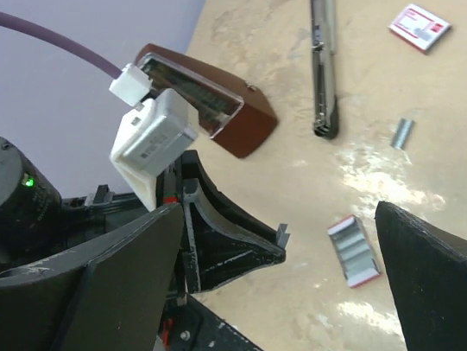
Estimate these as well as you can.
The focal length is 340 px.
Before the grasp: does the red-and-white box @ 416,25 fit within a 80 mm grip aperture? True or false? true
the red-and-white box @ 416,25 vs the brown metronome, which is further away My answer is the brown metronome.
